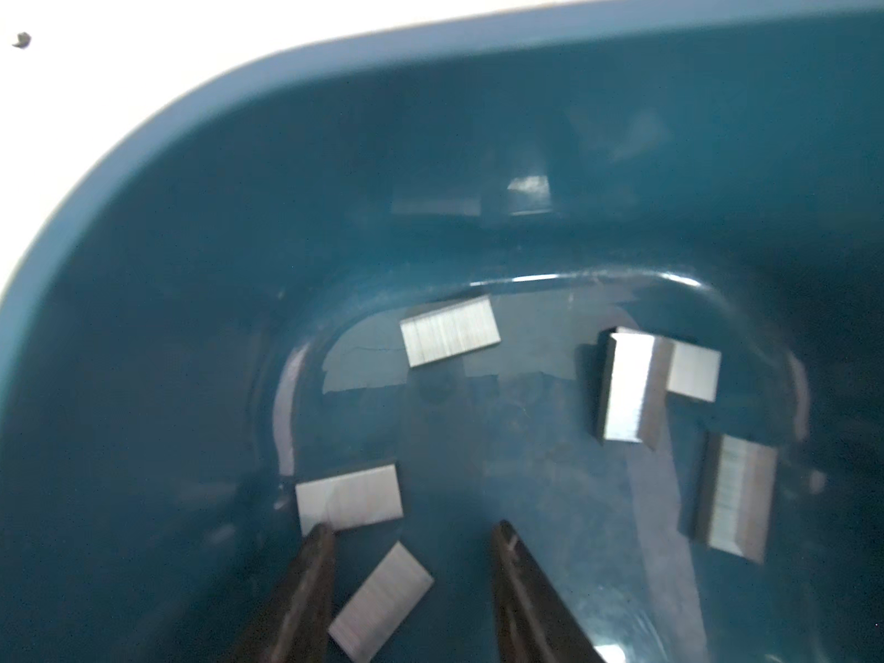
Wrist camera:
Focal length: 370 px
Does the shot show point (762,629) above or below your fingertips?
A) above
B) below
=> B
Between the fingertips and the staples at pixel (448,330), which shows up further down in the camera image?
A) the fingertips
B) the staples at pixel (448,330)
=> A
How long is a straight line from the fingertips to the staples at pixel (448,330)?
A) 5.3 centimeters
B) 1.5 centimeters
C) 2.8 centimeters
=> A
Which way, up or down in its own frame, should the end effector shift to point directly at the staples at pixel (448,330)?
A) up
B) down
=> A
